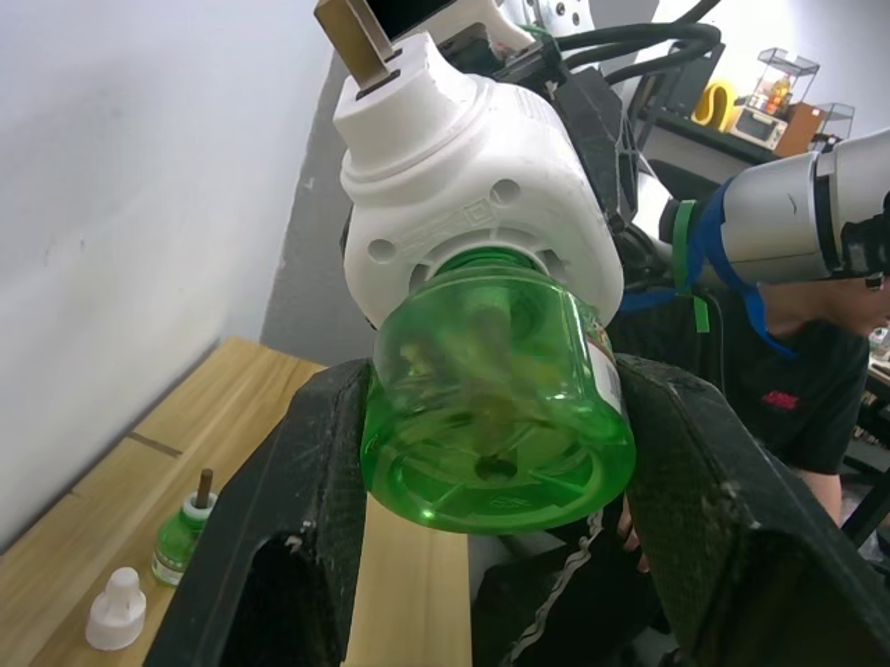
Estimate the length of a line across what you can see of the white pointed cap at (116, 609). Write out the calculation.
Physical span ≈ 2.8 cm
Edges: (94, 602), (144, 618)
Apparent span = √((144 - 94)² + (618 - 602)²) = 52 px
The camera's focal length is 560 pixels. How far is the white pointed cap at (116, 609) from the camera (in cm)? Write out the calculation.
Depth = focal length · physical span / apparent span = 560 · 2.8 / 52 = 30.2 cm
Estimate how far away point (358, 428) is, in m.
0.083
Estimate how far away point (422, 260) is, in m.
0.108
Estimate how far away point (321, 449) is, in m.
0.068
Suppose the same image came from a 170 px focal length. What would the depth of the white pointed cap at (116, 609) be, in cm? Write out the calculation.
Depth = focal length · physical span / apparent span = 170 · 2.8 / 52 = 9.2 cm
